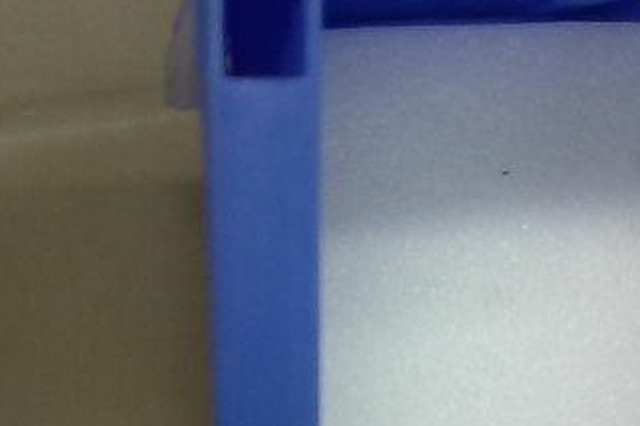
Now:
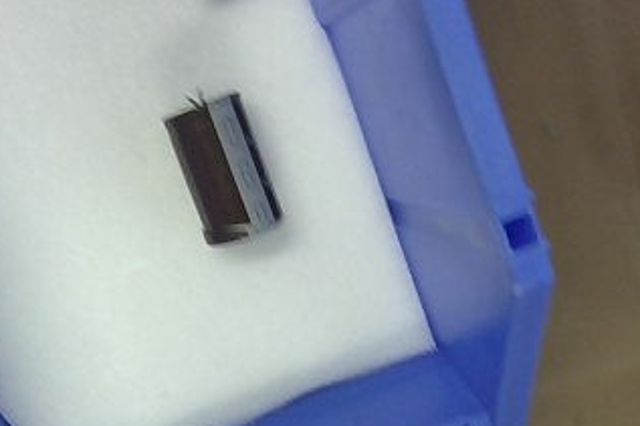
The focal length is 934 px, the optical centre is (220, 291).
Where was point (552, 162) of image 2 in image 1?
out of view
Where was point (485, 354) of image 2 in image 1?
out of view
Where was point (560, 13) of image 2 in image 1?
out of view
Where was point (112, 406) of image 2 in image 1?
out of view
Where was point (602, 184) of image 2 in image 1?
out of view
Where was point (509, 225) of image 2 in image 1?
out of view
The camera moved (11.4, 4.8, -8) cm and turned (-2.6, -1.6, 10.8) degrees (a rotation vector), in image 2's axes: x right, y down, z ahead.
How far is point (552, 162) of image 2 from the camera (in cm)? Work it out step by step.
Same point in image 1: out of view, so can't triangulate
Estimated depth: about 39.9 cm
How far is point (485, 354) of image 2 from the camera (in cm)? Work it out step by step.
Same point in image 1: out of view, so can't triangulate
Estimated depth: about 31.2 cm
